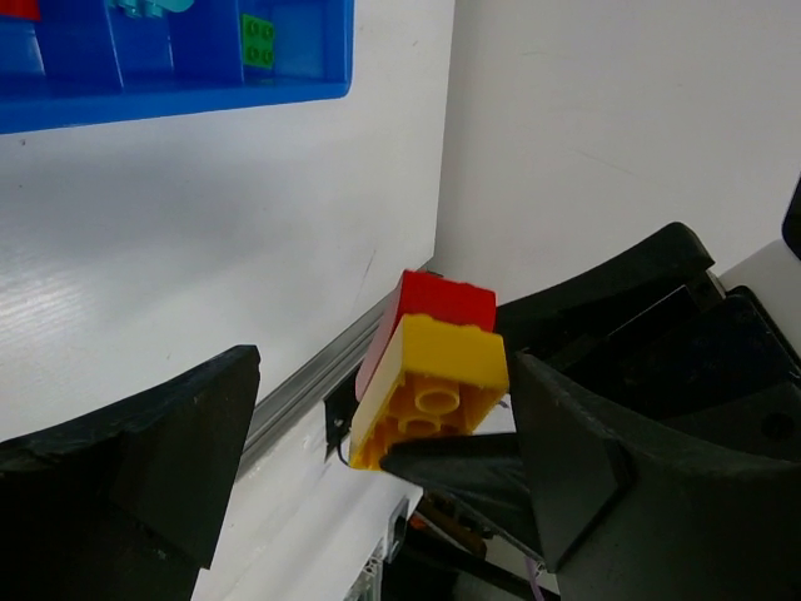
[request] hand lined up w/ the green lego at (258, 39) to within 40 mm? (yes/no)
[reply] no
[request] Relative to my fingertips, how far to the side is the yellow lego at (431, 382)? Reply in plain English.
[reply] Best guess: 15 mm to the right.
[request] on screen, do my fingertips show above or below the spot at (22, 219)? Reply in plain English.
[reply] The fingertips appear below the spot at (22, 219) in the frame.
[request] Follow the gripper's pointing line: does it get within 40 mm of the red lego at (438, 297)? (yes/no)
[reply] yes
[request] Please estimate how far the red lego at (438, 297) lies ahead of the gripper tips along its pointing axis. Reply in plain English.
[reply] Close to 20 mm.
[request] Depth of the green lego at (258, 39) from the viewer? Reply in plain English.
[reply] Maybe 349 mm.
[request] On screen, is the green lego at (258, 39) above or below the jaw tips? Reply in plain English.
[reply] In the image, the green lego at (258, 39) is above the jaw tips.
